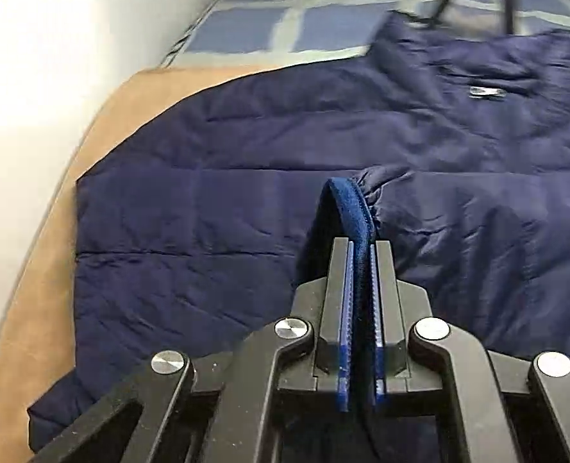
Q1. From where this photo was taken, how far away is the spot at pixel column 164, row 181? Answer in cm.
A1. 27.3cm.

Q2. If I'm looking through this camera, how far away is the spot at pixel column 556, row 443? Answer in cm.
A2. 4.6cm.

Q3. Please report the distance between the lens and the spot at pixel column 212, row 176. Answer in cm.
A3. 27.1cm.

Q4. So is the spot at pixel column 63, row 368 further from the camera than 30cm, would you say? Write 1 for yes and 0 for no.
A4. 0

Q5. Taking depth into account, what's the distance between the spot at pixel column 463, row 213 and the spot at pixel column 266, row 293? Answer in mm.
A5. 120mm.

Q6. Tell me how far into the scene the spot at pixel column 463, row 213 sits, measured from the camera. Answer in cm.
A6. 20.3cm.

